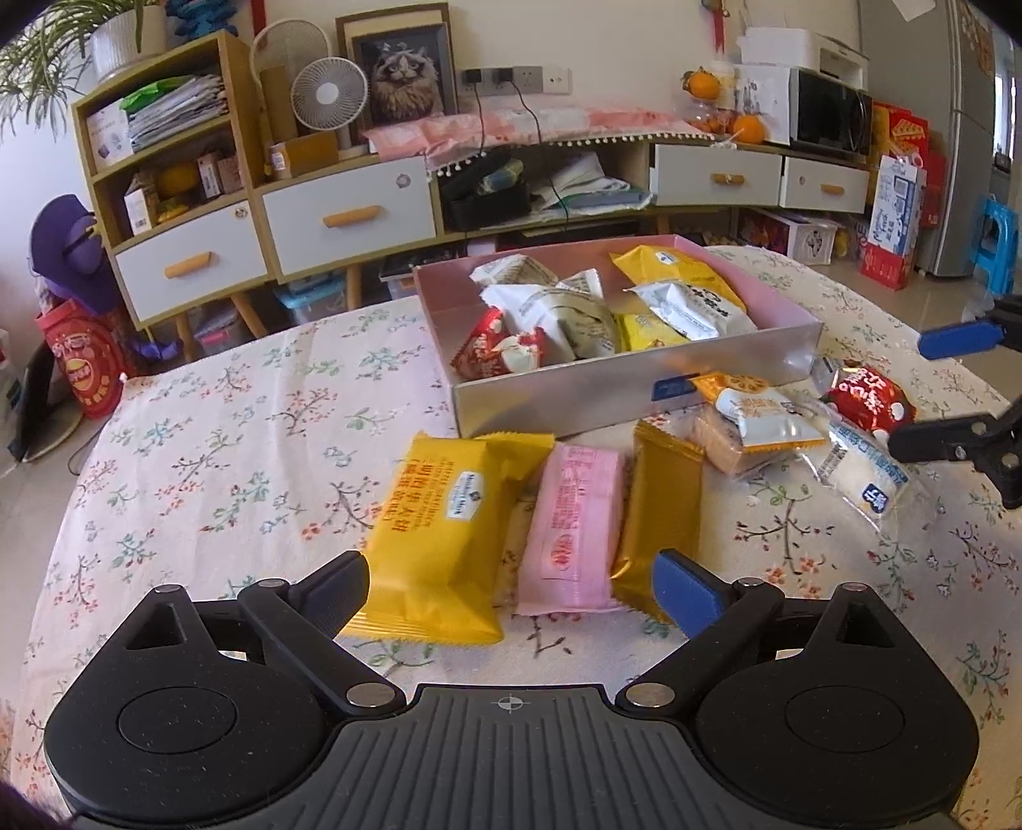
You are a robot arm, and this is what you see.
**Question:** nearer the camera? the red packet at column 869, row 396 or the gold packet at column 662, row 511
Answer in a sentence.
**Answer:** Comparing the red packet at column 869, row 396 and the gold packet at column 662, row 511, the smaller distance from the camera belongs to the gold packet.

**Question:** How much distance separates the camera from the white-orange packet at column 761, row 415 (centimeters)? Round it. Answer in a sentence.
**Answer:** The white-orange packet at column 761, row 415 sits 21 centimeters from the camera.

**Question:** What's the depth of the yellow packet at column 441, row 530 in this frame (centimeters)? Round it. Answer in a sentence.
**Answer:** Along the camera's viewing axis, the yellow packet at column 441, row 530 is 17 centimeters out.

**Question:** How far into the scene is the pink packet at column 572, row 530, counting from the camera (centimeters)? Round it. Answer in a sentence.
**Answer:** Relative to the camera, the pink packet at column 572, row 530 sits at a depth of 18 centimeters.

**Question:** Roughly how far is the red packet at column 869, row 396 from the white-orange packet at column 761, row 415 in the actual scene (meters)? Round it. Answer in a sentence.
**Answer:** Going straight from the red packet at column 869, row 396 to the white-orange packet at column 761, row 415 covers 0.10 meters.

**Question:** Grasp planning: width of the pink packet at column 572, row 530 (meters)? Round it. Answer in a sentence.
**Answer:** The physical width of the pink packet at column 572, row 530 comes out to 0.04 meters.

